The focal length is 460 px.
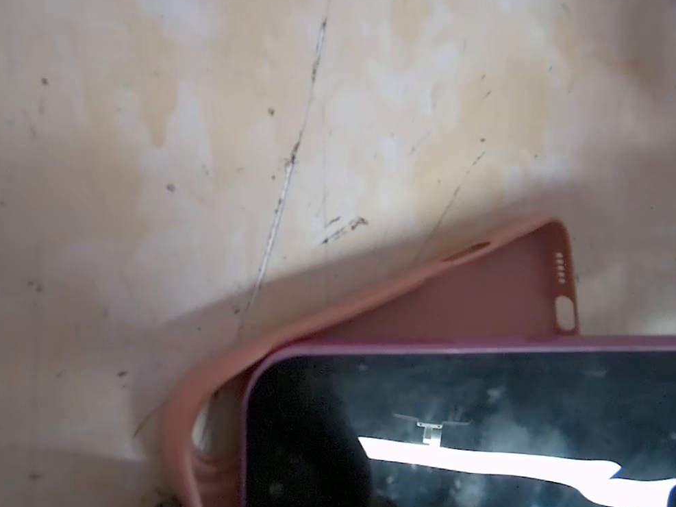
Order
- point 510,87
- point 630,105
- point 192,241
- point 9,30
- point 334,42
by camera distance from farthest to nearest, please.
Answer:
1. point 630,105
2. point 510,87
3. point 334,42
4. point 192,241
5. point 9,30

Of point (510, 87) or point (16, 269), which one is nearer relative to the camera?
point (16, 269)

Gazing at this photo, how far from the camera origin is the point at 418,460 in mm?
104

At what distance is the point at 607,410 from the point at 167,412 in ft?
0.329

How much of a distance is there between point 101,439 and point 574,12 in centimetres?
20.6

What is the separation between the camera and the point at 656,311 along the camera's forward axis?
24.7 cm

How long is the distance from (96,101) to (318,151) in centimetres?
5.2

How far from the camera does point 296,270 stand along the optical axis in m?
0.112

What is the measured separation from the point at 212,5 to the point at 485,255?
0.349ft

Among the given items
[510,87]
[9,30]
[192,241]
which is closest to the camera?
[9,30]

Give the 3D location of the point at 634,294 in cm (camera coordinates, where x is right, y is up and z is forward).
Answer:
(13.2, -1.8, 23.1)

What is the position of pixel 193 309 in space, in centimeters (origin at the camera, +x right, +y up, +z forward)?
(-3.1, -1.1, 9.5)

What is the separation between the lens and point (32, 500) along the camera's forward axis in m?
0.076

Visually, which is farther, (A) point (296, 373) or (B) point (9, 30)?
(A) point (296, 373)

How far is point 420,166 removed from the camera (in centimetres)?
13.8

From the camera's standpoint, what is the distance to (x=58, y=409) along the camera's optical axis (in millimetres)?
79

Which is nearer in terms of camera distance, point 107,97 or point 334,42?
point 107,97

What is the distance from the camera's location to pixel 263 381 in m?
0.093

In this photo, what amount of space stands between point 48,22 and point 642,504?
0.163m

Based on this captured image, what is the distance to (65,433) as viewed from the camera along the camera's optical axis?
0.261 ft

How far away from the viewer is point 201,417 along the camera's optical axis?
97 millimetres

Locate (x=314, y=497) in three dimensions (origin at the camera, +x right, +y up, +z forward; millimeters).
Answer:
(-6, -48, 96)

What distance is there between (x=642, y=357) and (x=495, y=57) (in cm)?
9.3
